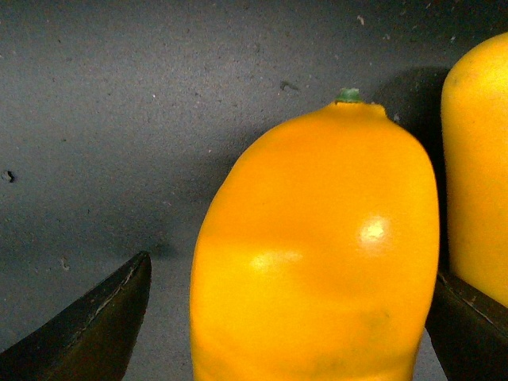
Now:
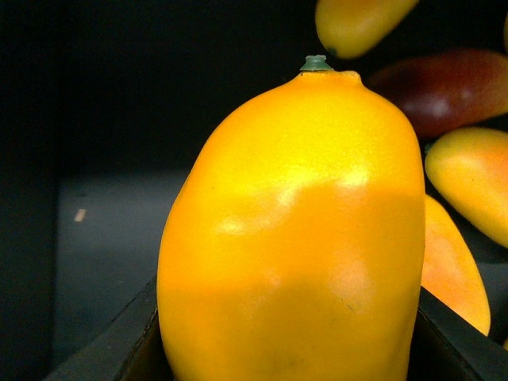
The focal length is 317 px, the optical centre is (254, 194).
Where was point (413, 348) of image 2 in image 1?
on the gripper
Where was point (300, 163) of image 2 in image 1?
moved
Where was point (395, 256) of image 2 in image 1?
moved
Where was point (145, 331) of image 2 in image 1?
on the gripper
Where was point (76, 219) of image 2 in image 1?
out of view
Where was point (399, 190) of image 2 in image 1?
moved
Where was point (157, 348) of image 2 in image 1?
on the gripper
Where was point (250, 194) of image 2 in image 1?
moved
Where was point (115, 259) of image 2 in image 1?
out of view
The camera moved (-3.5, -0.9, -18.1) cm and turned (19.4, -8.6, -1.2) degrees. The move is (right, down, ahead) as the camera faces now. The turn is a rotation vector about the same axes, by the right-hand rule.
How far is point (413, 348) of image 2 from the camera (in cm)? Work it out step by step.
In image 1: it moves with the camera, so can't triangulate
Depth by eye ≈ 7.5 cm
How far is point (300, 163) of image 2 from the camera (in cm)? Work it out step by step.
In image 1: it moved, so can't triangulate
Depth by eye ≈ 6.2 cm
